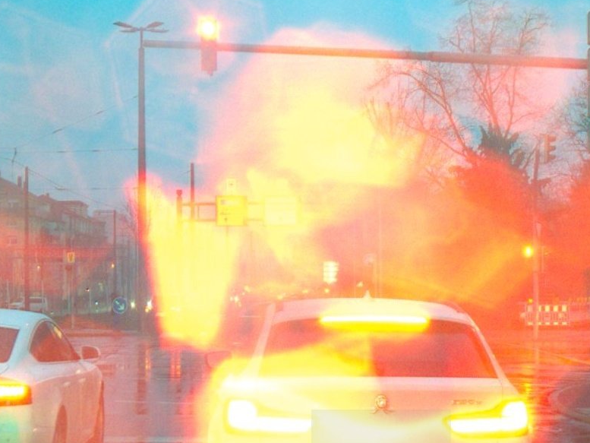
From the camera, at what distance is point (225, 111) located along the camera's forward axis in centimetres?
7272

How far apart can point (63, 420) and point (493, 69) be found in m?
12.9

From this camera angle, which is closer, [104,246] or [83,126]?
[83,126]

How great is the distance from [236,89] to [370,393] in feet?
220

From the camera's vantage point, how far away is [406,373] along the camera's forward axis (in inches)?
243

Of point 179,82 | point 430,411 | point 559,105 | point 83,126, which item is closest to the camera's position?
point 430,411

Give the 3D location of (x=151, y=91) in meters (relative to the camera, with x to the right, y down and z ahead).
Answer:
(-8.35, -7.17, 72.22)

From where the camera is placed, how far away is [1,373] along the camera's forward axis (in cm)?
861

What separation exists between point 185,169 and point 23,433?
64.5 m

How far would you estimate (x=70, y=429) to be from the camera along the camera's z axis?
8909 mm

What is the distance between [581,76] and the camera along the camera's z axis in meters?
20.0

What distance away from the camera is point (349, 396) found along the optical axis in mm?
6136

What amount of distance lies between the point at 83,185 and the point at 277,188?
22214 millimetres

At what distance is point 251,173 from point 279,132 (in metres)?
2.80

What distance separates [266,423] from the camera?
243 inches

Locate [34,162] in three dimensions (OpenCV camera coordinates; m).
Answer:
(-10.89, -2.32, 51.69)

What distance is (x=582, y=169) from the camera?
2000cm

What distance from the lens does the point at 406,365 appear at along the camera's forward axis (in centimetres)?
621

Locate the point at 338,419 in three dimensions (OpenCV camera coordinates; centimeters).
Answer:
(22, 96, 621)

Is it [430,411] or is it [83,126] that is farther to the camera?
[83,126]

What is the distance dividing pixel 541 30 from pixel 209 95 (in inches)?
2106

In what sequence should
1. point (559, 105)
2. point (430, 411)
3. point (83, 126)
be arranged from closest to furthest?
point (430, 411) → point (559, 105) → point (83, 126)
